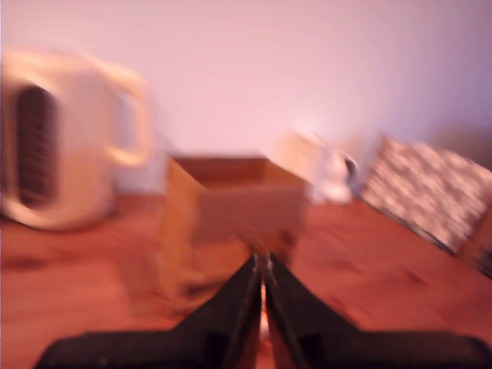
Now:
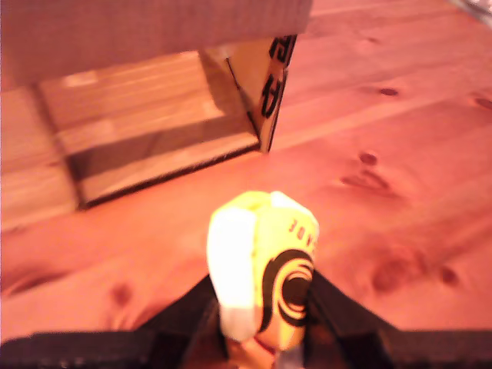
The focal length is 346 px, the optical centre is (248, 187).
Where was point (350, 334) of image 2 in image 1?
on the gripper
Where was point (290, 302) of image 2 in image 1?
moved
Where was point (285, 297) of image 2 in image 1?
moved
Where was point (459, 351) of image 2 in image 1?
on the gripper
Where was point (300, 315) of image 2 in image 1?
moved
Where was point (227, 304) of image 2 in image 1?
moved
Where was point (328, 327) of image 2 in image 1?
on the gripper
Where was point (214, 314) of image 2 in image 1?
on the gripper
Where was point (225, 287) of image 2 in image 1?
moved
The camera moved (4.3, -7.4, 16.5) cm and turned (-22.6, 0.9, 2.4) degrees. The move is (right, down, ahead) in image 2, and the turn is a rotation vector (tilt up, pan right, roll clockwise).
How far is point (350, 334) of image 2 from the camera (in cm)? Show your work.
In image 1: it moves with the camera, so can't triangulate
Estimated depth ~ 7.3 cm
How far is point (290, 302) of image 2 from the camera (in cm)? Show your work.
In image 1: it moved, so can't triangulate
Estimated depth ~ 9.2 cm
